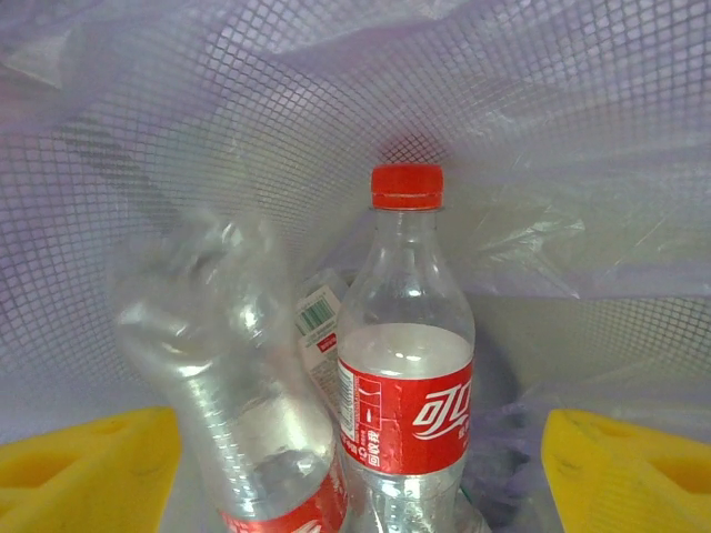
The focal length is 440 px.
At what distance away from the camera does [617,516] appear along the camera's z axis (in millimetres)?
68

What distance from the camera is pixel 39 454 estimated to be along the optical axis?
0.071 meters

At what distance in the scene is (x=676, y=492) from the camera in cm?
5.9

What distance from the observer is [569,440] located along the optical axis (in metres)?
0.083

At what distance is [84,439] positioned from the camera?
2.94 inches

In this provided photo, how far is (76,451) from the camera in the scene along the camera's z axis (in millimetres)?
71

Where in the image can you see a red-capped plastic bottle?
[406, 368]

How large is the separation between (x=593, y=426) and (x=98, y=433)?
0.294ft

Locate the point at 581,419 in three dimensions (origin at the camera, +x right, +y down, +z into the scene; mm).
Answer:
(43, 29, 83)

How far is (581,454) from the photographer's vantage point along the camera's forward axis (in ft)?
0.257

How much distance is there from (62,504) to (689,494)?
3.37 inches

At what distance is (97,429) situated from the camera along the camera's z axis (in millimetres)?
79

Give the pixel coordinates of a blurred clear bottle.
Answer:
[223,379]

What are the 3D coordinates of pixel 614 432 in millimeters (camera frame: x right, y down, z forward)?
(47, 30, 78)

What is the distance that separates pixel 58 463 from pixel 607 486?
0.090 m
